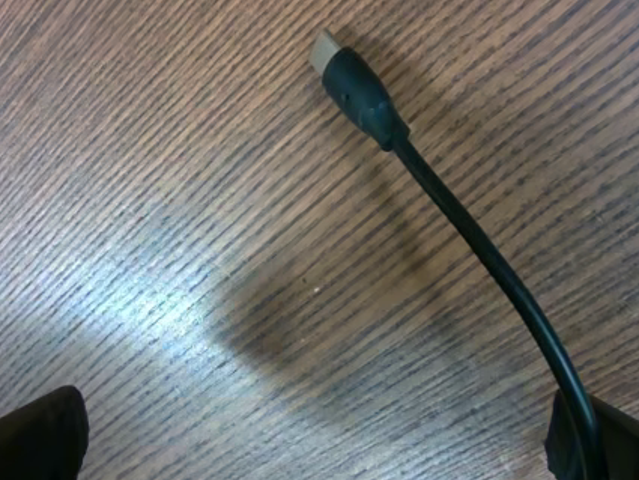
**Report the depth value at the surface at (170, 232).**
12.0 centimetres

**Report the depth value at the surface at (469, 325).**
10.5 centimetres

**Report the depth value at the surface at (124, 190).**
12.2 centimetres

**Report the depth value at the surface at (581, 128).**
9.3 centimetres

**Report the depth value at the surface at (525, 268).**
10.0 centimetres

